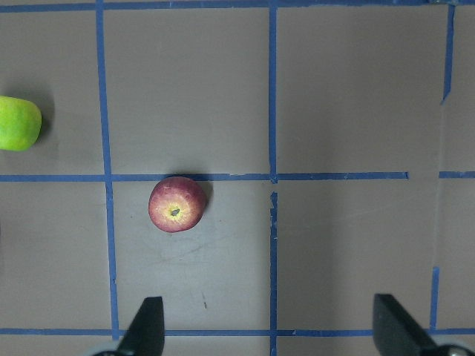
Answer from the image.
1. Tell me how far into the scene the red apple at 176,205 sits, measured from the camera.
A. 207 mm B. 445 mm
B.
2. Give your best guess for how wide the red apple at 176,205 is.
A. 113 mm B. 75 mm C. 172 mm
B.
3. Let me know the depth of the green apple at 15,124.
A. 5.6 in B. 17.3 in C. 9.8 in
B.
